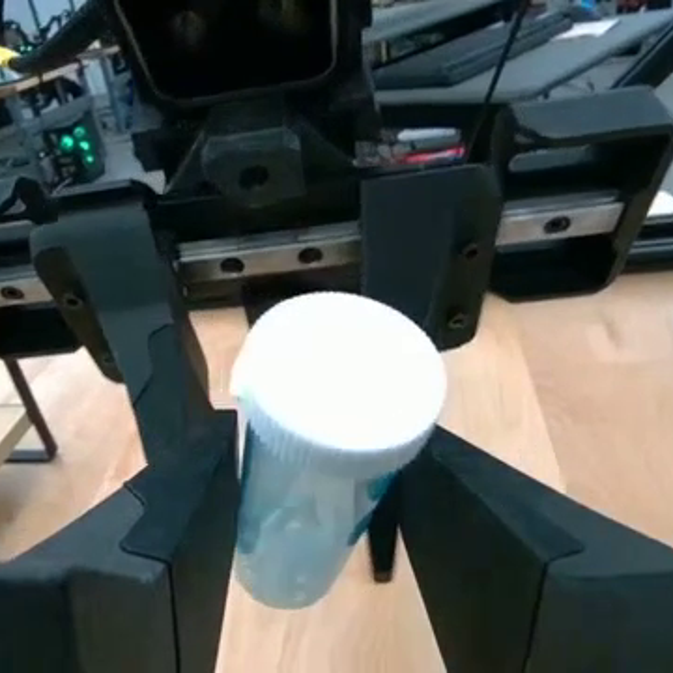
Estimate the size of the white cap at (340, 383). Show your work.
Real size ≈ 2.6 cm
Edge pixels: (241, 350), (438, 416)
Size in the image = sqrt((438 - 241)^2 + (416 - 350)^2) = 208 px
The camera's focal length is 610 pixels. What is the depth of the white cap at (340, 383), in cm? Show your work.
Distance from the camera = focal length * real size / size in the image = 610 * 2.6 / 208 = 7.6 cm
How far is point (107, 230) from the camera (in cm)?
13.2
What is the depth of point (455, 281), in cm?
14.2
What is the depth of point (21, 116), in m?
4.627
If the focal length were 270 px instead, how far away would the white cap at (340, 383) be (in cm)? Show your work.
Distance from the camera = focal length * real size / size in the image = 270 * 2.6 / 208 = 3.4 cm
